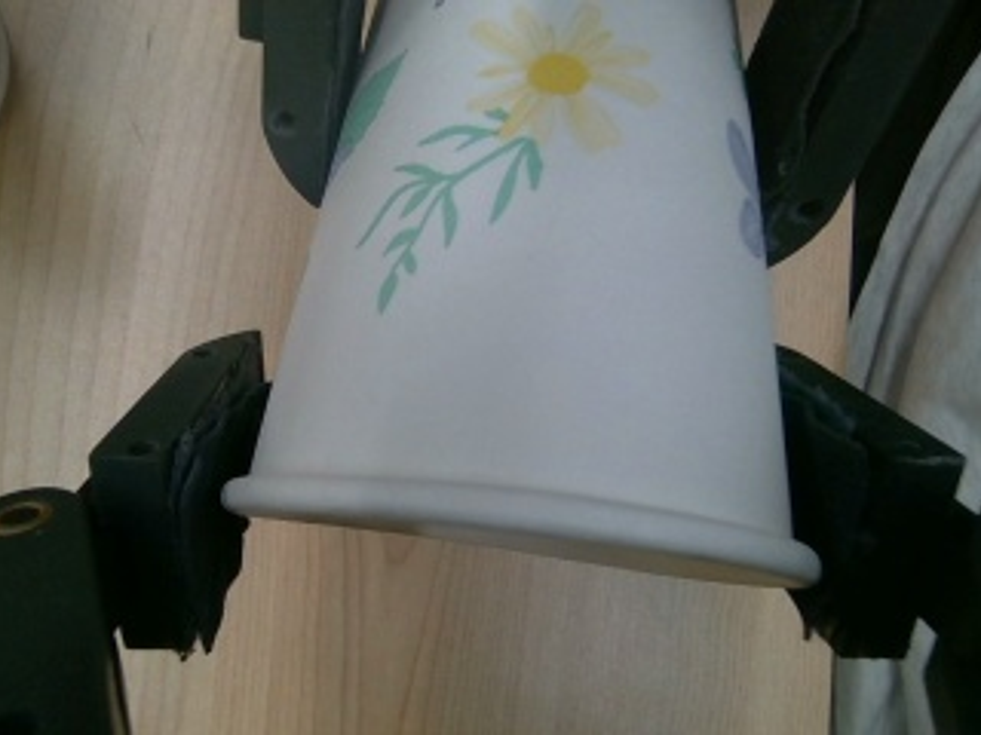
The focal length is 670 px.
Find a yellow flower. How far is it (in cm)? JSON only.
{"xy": [553, 68], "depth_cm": 6.5}
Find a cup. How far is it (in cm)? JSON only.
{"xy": [522, 405], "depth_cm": 5.3}
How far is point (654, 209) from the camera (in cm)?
6.2
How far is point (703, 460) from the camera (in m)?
0.056
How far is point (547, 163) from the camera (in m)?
0.061
